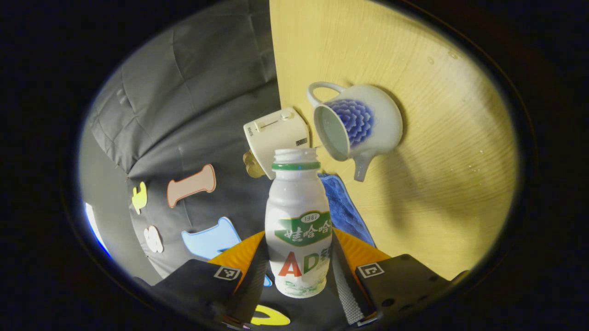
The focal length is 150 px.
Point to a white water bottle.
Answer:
(299, 216)

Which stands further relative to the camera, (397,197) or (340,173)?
(340,173)

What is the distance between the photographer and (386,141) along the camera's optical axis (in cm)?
11.7

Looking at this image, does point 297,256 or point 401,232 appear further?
point 401,232

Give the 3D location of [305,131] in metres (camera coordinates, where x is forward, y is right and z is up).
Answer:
(0.375, 0.025, 0.108)

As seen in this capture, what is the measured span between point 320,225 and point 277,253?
45 millimetres

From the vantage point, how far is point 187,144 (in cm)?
61.5

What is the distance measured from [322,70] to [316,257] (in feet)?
0.984

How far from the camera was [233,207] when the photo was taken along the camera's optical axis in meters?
0.501

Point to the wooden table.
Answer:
(437,174)

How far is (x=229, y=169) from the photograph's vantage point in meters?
0.561

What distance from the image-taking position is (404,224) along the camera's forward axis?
0.593ft

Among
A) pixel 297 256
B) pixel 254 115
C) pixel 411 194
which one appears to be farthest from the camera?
pixel 254 115

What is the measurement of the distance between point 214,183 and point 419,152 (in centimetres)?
64.7

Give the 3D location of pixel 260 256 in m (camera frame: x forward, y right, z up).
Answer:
(0.095, -0.028, -0.080)

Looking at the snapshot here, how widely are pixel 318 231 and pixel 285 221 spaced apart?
0.088 feet

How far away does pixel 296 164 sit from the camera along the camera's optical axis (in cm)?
10.4

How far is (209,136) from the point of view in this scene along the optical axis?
621 millimetres

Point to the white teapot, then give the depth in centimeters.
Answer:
(356, 122), 10.6 centimeters

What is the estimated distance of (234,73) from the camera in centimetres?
51.5
